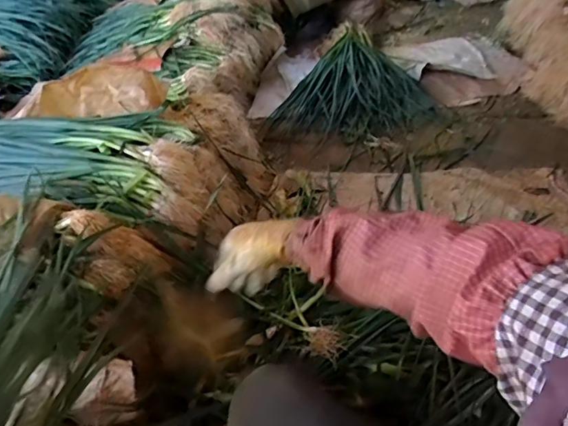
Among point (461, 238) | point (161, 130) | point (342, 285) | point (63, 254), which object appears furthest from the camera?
point (161, 130)

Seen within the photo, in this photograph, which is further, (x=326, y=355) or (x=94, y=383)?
(x=326, y=355)

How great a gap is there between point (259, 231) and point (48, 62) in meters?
1.822

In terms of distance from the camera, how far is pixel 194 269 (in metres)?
0.889

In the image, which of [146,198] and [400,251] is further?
[146,198]

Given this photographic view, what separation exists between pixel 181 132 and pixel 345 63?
3.284 ft

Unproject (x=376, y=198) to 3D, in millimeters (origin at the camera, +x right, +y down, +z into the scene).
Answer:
(270, -41, 1344)

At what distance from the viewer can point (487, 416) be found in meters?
0.669

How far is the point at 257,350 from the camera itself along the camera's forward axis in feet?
2.702

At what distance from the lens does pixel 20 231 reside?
0.703m

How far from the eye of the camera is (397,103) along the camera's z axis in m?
1.687

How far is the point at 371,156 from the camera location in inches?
62.33

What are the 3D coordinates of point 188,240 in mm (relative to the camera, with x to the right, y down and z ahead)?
(-186, 54, 890)

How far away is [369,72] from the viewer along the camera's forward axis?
1.770 m

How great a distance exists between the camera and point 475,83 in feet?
6.050

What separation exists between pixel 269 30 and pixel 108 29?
0.669 meters

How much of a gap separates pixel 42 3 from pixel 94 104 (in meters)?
1.264

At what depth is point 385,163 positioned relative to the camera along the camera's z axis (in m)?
1.504

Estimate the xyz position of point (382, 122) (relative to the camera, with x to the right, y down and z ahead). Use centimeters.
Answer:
(35.3, -32.6, 166.0)

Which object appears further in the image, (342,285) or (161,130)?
(161,130)

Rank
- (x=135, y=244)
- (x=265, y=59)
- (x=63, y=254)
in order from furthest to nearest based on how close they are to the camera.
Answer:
(x=265, y=59) > (x=135, y=244) > (x=63, y=254)

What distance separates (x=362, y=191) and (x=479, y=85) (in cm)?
83.8

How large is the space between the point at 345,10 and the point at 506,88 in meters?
0.885
